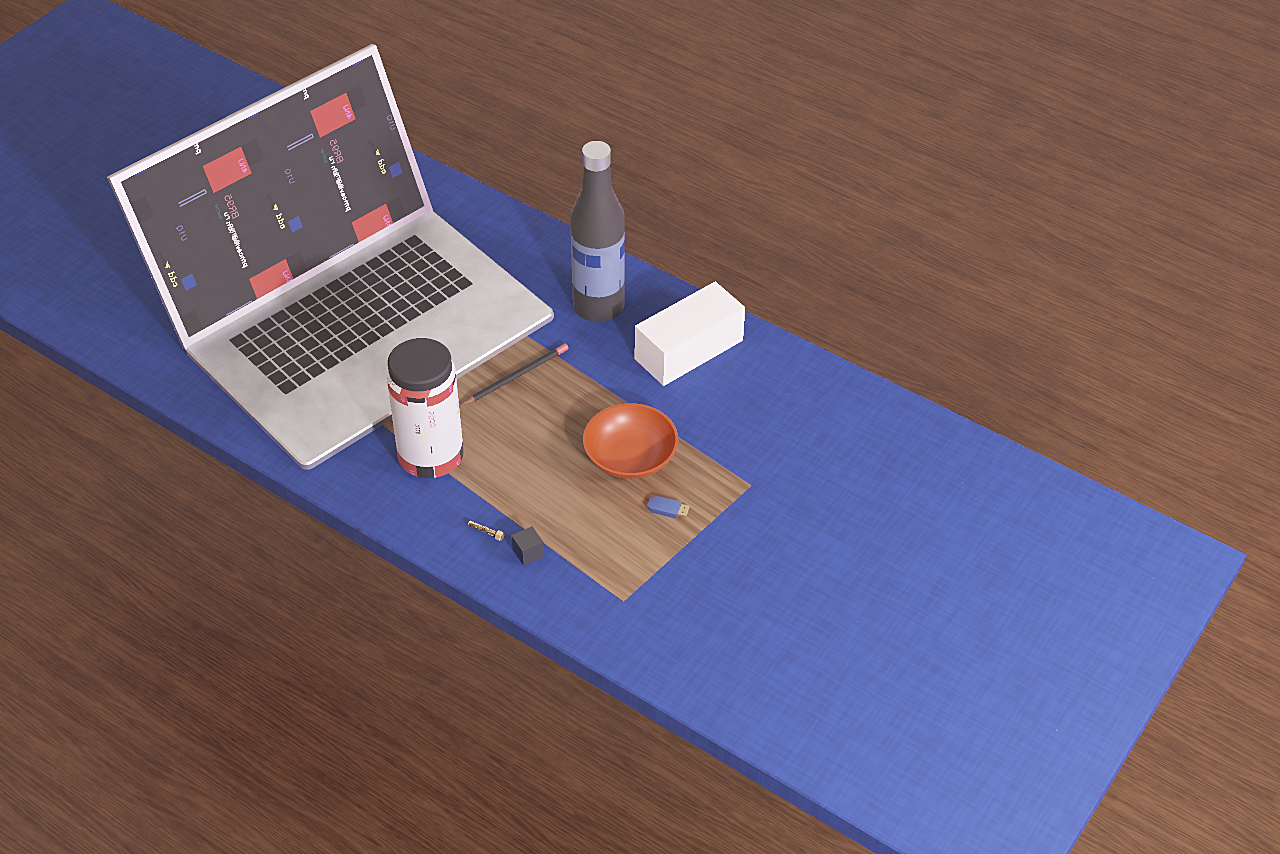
In the real scene, the pencil at pixel 516,374 and the bowl at pixel 630,440 are separated by 0.16 m, point to point.
In this image, the depth of the block at pixel 528,545 is roughly 1.88 m.
A string stretched from the plug at pixel 667,507 to the block at pixel 528,545 would measure 0.16 m.
Measured from the camera, the bowl at pixel 630,440 is 2.00 m away.
The plug at pixel 667,507 has a depth from the camera of 1.94 m.
The pencil at pixel 516,374 sits 2.06 m from the camera.
